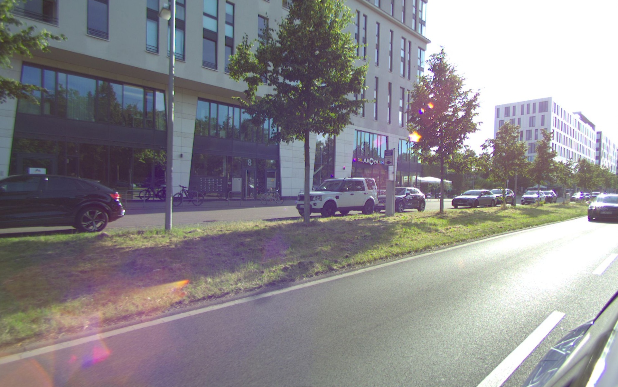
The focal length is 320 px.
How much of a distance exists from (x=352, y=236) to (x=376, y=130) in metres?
27.4

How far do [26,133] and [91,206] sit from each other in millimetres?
11319

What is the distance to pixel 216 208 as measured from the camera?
696 inches

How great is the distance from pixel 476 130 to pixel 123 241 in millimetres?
16593

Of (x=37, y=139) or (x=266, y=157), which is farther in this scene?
(x=266, y=157)

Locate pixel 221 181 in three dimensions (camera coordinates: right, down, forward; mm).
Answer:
(-6011, -579, 23143)

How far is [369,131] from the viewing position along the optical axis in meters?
33.9

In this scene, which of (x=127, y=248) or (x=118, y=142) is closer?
(x=127, y=248)

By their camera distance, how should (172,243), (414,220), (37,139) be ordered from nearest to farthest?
(172,243) < (414,220) < (37,139)

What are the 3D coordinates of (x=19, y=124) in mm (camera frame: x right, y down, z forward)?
(-14264, -3111, 15992)

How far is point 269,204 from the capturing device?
21.0 m

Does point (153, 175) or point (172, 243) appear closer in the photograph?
point (172, 243)

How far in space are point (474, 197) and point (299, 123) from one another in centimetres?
2085

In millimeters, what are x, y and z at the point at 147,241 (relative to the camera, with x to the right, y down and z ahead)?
(-3747, 1167, 7602)

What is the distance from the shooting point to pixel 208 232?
8715mm

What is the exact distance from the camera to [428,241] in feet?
28.1

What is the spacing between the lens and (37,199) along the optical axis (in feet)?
26.2

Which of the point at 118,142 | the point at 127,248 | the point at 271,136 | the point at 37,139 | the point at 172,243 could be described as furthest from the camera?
the point at 118,142

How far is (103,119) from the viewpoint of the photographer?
1837cm

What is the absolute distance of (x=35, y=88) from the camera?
681cm

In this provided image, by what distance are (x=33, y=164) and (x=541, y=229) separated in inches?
932

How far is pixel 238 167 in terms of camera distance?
27492mm

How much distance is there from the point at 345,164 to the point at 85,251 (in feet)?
87.7
